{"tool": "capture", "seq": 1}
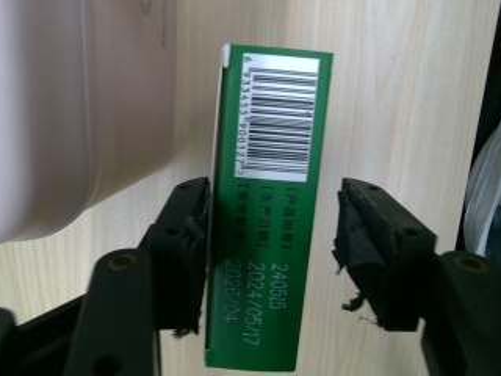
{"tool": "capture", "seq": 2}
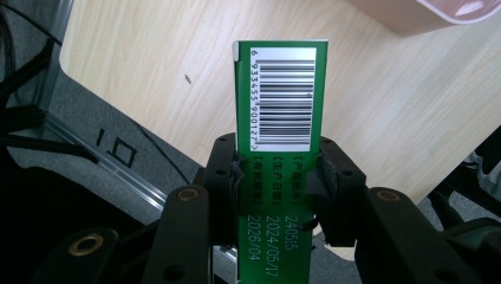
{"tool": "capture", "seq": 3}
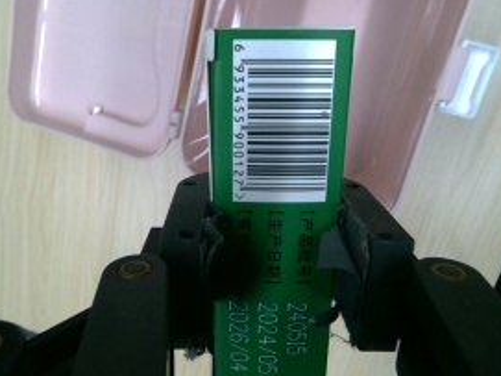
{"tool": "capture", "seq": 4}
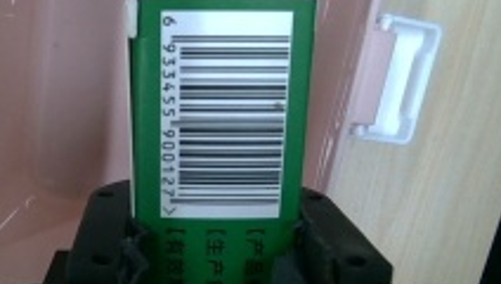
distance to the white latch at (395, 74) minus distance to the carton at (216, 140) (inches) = 4.6
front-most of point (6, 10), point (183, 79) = point (183, 79)
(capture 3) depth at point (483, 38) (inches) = 13.8
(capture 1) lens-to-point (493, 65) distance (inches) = 10.7
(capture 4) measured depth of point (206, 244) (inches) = 3.6
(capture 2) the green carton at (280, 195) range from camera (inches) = 3.7
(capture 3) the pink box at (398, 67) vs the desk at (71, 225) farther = desk
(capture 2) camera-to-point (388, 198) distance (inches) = 2.9
